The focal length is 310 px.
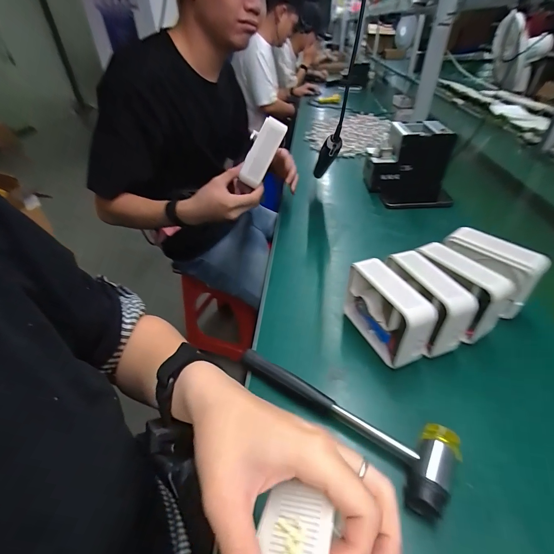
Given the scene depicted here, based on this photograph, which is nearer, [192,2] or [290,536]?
[290,536]

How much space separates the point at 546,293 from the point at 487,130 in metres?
0.95

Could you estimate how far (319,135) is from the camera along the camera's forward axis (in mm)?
1215

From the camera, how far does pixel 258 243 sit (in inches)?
37.69

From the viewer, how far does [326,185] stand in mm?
899

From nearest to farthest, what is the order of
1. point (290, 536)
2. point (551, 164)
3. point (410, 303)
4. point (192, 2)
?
point (290, 536), point (410, 303), point (192, 2), point (551, 164)

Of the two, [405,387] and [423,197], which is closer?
[405,387]

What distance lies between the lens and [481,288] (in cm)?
38.2

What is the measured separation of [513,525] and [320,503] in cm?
28.3

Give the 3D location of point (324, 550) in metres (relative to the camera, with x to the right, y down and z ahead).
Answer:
(0.023, 0.132, 0.148)

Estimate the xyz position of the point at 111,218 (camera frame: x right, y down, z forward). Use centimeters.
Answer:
(-38.9, -13.7, 71.8)

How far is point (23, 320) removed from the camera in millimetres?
190

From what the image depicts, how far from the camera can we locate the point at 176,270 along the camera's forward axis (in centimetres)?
103.6

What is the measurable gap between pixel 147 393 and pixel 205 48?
0.74 meters

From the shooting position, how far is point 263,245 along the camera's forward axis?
38.05 inches

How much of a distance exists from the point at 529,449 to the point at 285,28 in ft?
7.36

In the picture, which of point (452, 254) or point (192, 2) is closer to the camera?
point (452, 254)

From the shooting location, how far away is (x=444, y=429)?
30.9 cm

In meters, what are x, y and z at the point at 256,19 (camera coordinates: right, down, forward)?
(-0.045, -0.551, 0.654)

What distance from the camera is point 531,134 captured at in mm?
1156

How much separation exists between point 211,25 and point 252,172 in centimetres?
35.4

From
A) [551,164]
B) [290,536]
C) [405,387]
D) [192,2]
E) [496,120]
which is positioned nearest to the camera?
[290,536]

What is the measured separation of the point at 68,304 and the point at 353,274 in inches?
13.19
